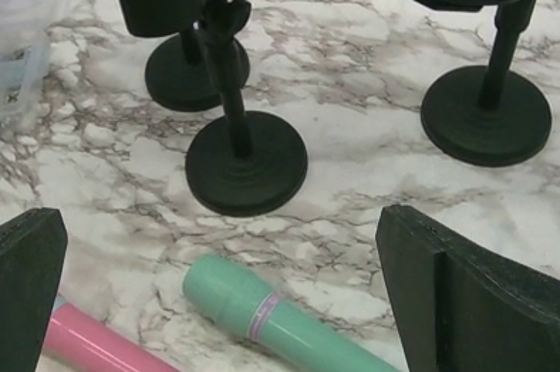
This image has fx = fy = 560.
Operator: After a 2 in push forward along its pointing axis, is the end effector still shy of the teal microphone at [225, 290]?
Robot: yes
Operator: gripper has to go left to reach the pink microphone at [101, 354]?
Robot: yes
Operator: Am I to the right of the short stand at [246, 165], meaning I should slide left?
Robot: no
Operator: In the direction the fingers point, how far is the pink microphone at [101, 354] ahead of the jaws in inches? Just the number.
Robot: 2.3
Operator: Compute the distance along the gripper's forward axis from the finger tips to the short stand at [246, 165]. (in inches) Just the number.
Robot: 8.7
